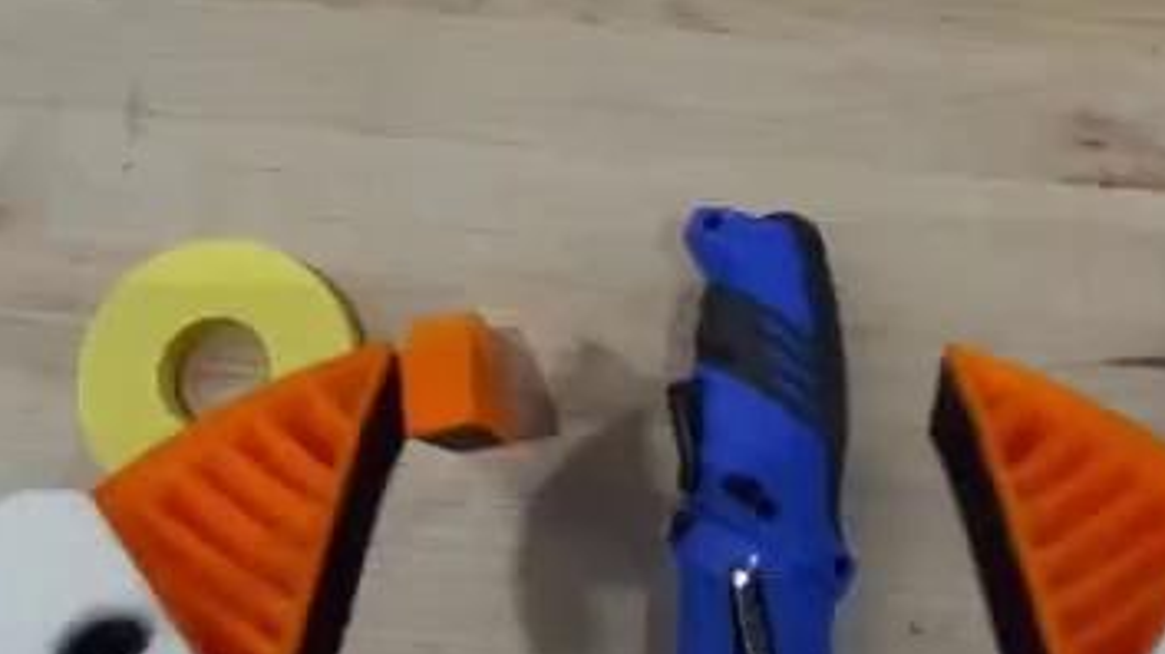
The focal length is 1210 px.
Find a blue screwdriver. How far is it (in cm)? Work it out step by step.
Location: (757, 553)
Opposite edges: (672, 561), (850, 557)
Apparent size = √((850 − 672)² + (561 − 557)²) = 178 px
Physical size ≈ 5.3 cm
Depth = focal length × physical size / apparent size = 1210 × 5.3 / 178 = 36.0 cm
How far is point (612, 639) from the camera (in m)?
0.386
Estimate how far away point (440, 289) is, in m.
0.407
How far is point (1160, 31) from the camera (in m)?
0.420
